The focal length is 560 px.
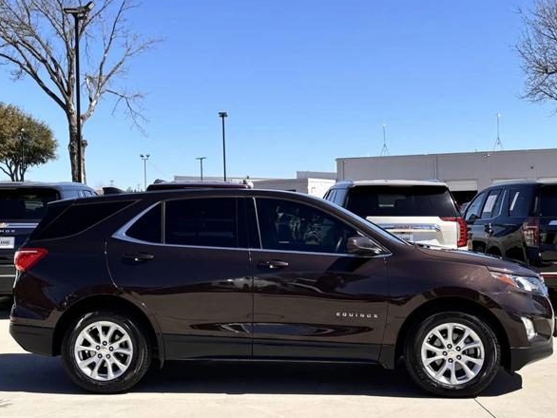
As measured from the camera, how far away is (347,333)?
15.7ft

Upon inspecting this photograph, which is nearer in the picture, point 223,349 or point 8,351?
point 223,349

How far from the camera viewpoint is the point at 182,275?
16.0ft

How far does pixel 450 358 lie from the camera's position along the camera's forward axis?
479 cm

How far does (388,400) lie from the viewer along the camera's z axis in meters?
4.80

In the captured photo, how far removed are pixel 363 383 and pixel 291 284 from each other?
1325 mm

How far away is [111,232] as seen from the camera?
5047mm

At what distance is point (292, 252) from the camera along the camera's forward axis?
16.0 feet

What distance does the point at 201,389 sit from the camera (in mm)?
5126

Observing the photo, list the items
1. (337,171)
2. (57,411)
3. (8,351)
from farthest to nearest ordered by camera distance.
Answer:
(337,171)
(8,351)
(57,411)

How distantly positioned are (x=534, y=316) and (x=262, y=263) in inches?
93.4

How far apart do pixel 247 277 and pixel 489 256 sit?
2204 millimetres

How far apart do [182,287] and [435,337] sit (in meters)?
2.21

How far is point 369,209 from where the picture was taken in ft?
25.9

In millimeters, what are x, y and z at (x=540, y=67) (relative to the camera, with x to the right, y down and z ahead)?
(9269, -4996, 20189)

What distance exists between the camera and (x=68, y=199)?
5.34m

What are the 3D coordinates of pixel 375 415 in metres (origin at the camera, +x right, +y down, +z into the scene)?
(0.77, 1.63, 4.44)

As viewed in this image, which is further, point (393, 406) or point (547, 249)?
point (547, 249)

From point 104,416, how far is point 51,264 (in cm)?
143

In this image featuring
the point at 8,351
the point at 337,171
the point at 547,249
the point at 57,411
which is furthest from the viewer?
the point at 337,171

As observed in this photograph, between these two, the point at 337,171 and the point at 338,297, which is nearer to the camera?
the point at 338,297

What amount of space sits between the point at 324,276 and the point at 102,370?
7.03 feet

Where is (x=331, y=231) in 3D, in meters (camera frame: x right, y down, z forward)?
(0.47, 0.20, 4.99)
